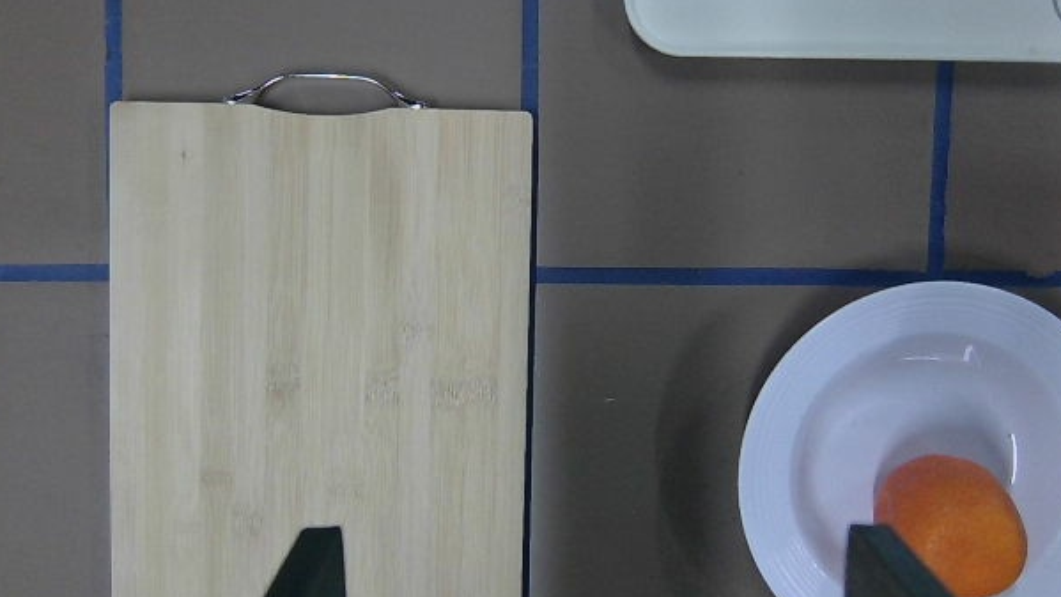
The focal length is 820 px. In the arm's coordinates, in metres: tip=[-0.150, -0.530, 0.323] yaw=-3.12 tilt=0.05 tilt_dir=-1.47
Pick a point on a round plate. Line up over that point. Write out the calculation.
Round plate: at (957, 369)
Where the gripper would land: (547, 318)
Offset right in the image: about 0.237 m
Offset up in the image: about -0.029 m
Image right, in the arm's axes = (cos(yaw), sin(yaw)) = (cos(-3.12), sin(-3.12)) = (-1.000, -0.022)
Image up, in the arm's axes = (-sin(yaw), cos(yaw)) = (0.022, -1.000)
Move = offset right * image right + offset up * image up = 0.237 * (-1.000, -0.022) + (-0.029) * (0.022, -1.000) = (-0.238, 0.024) m
New position = tip + move = (-0.150, -0.530) + (-0.238, 0.024) = (-0.388, -0.506) m
Length of the move = sqrt((-0.238)^2 + 0.024^2) = 0.239 m
Lined up to begin with (within 0.02 m)? 0.239 >= 0.02, so no
